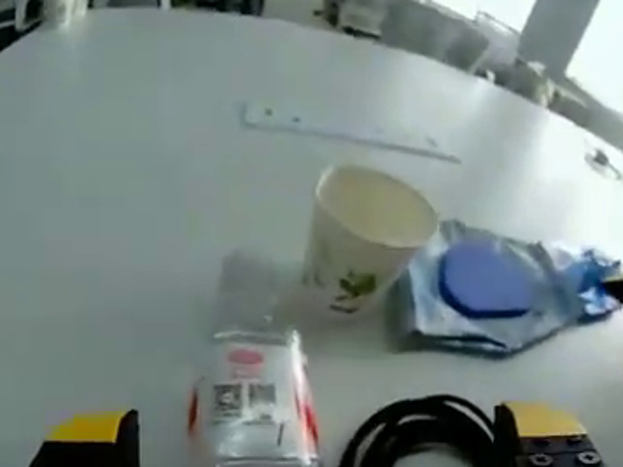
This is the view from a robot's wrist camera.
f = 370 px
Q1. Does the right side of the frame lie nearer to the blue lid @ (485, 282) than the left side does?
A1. yes

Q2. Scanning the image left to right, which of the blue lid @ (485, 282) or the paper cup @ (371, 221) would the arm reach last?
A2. the blue lid

